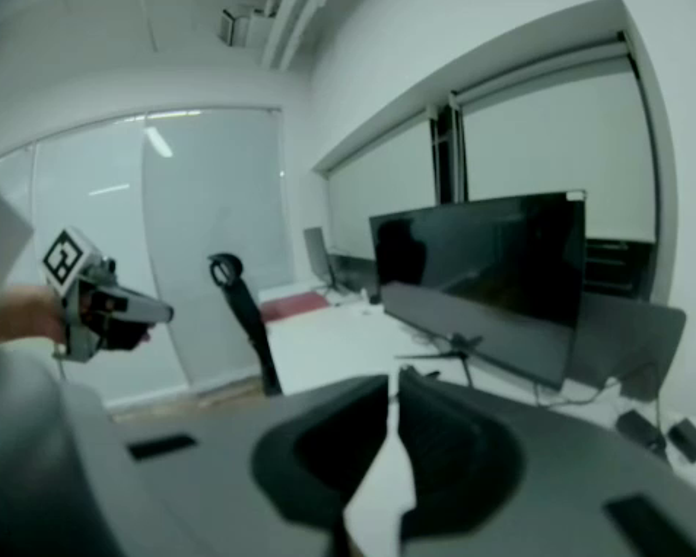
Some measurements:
Depth-wise, of the surface at [463, 235] and the surface at [352, 94], the nearer is the surface at [463, 235].
Judging by eye, the surface at [469, 378] is 50.2 centimeters from the camera.
Of the surface at [501, 199] and the surface at [390, 196], the more remote from the camera is the surface at [390, 196].
